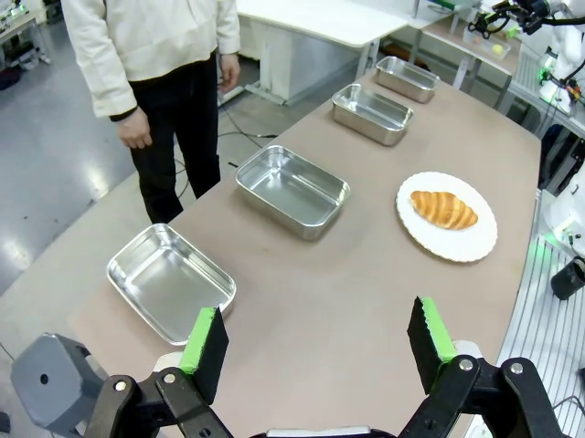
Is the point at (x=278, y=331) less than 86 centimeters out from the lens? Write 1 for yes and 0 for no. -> 1
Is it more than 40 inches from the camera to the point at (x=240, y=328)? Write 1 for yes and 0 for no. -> 0
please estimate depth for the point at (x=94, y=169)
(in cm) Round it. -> 185 centimeters.
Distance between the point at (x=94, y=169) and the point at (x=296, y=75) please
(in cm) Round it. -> 150 centimeters.
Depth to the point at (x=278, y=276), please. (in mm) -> 522 millimeters.
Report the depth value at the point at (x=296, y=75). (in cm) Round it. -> 216 centimeters.
